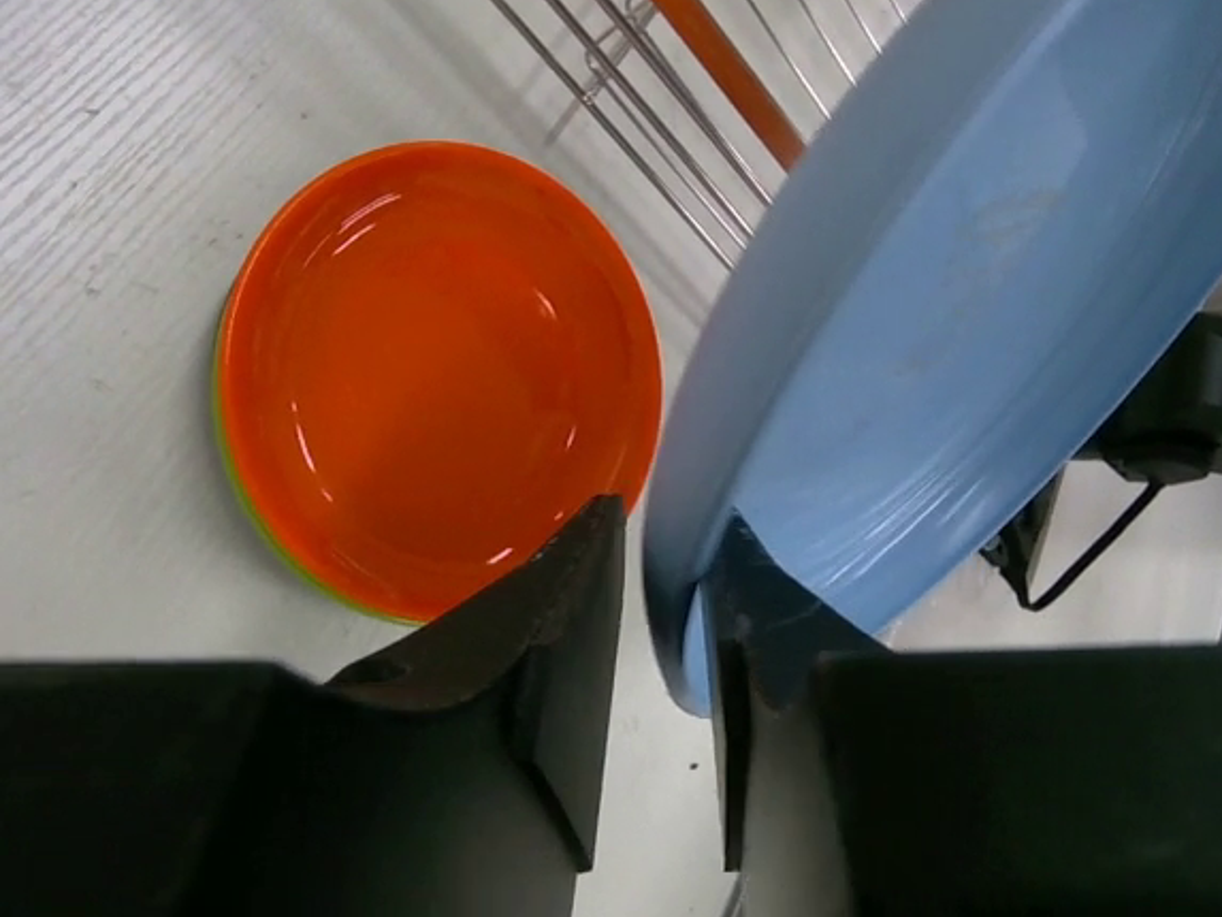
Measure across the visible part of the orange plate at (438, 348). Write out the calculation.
True size ≈ 14.7 cm
Opposite edges: (235, 476), (623, 256)
Size in the image = √((623 − 235)² + (476 − 256)²) = 446 px
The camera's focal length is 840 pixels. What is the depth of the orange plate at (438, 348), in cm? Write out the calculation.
Depth = focal length × true size ÷ size in the image = 840 × 14.7 ÷ 446 = 27.7 cm
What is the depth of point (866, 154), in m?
0.093
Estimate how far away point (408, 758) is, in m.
0.046
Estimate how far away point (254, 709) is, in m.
0.033
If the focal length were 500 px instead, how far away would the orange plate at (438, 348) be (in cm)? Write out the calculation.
Depth = focal length × true size ÷ size in the image = 500 × 14.7 ÷ 446 = 16.5 cm
